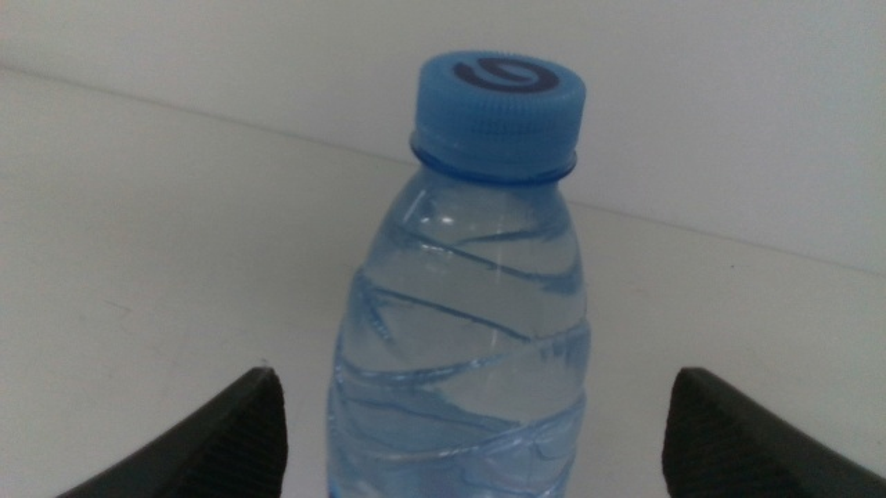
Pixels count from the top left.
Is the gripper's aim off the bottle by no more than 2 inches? no
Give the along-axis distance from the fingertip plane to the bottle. 8.0 inches
